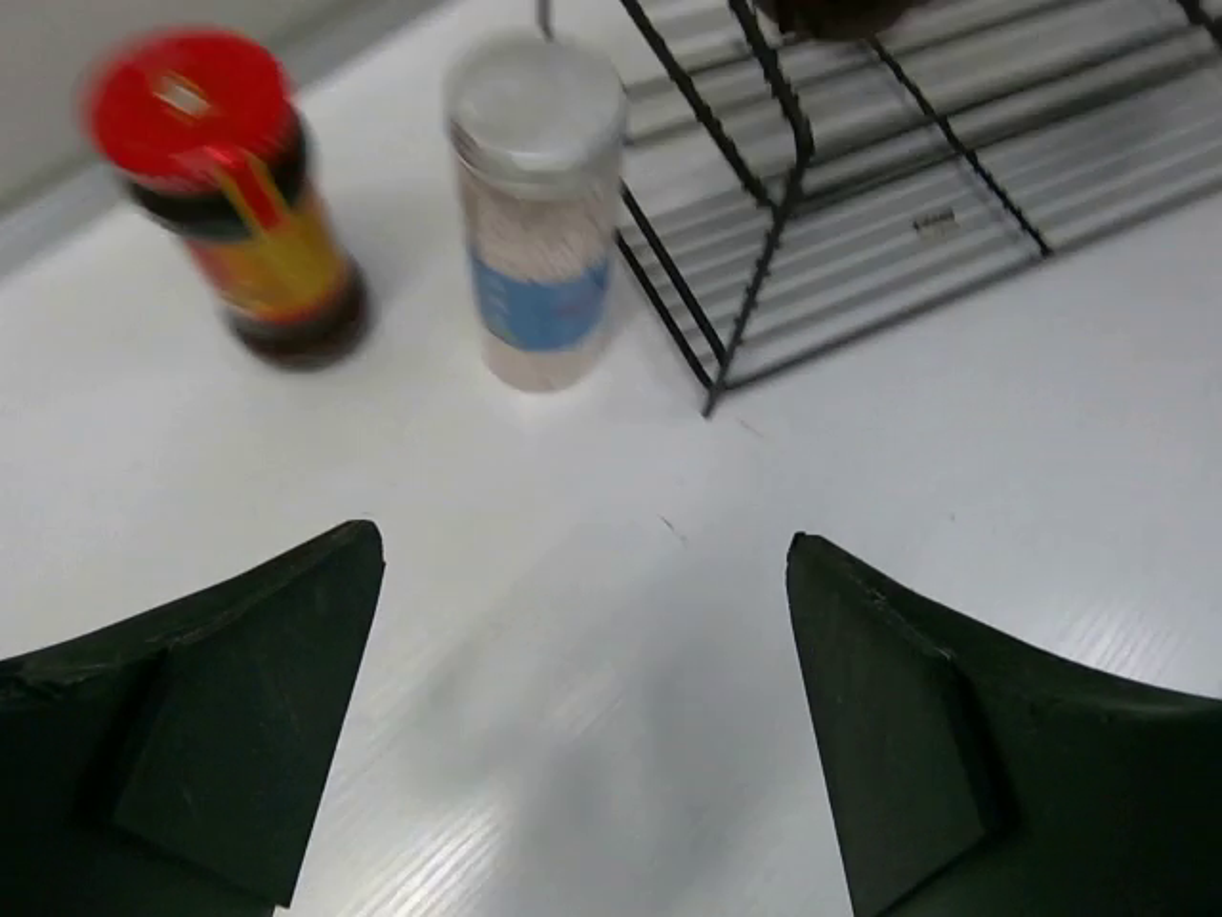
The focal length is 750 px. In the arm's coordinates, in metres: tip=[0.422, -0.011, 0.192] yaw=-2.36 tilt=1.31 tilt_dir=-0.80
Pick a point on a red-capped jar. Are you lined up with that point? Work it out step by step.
Red-capped jar: at (231, 193)
Going straight down, the gripper lands at: (581, 684)
Offset right in the picture: about -0.121 m
Offset up in the picture: about 0.137 m
Picture right, in the arm's axes = (cos(yaw), sin(yaw)) = (cos(-2.36), sin(-2.36)) = (-0.710, -0.704)
Picture up, in the arm's axes = (-sin(yaw), cos(yaw)) = (0.704, -0.710)
Move = offset right * picture right + offset up * picture up = -0.121 * (-0.710, -0.704) + 0.137 * (0.704, -0.710) = (0.182, -0.012) m
Goal = tip + move = (0.422, -0.011) + (0.182, -0.012) = (0.604, -0.023) m
Distance to move = sqrt(0.182^2 + (-0.012)^2) = 0.182 m
Lined up (within 0.02 m)? 0.182 >= 0.02, so no
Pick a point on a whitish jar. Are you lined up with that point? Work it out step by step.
Whitish jar: at (539, 211)
Going straight down, the gripper lands at: (581, 684)
Offset right in the picture: about -0.017 m
Offset up in the picture: about 0.129 m
Picture right, in the arm's axes = (cos(yaw), sin(yaw)) = (cos(-2.36), sin(-2.36)) = (-0.710, -0.704)
Picture up, in the arm's axes = (-sin(yaw), cos(yaw)) = (0.704, -0.710)
Move = offset right * picture right + offset up * picture up = -0.017 * (-0.710, -0.704) + 0.129 * (0.704, -0.710) = (0.103, -0.080) m
Goal = tip + move = (0.422, -0.011) + (0.103, -0.080) = (0.525, -0.091) m
Distance to move = sqrt(0.103^2 + (-0.080)^2) = 0.130 m
Lined up (within 0.02 m)? 0.130 >= 0.02, so no
